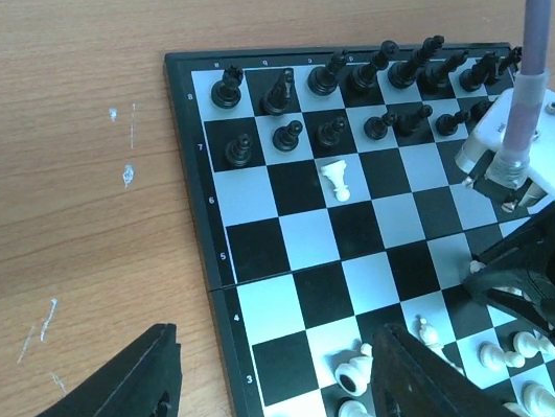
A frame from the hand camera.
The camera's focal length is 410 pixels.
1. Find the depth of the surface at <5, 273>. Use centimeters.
about 20.3cm
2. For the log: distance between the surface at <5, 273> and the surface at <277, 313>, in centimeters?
about 14.1cm
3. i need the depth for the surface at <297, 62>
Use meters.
about 0.267m
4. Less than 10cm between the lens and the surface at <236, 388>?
no
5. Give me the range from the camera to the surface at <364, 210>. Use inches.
about 10.1in
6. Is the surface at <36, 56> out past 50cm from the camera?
no
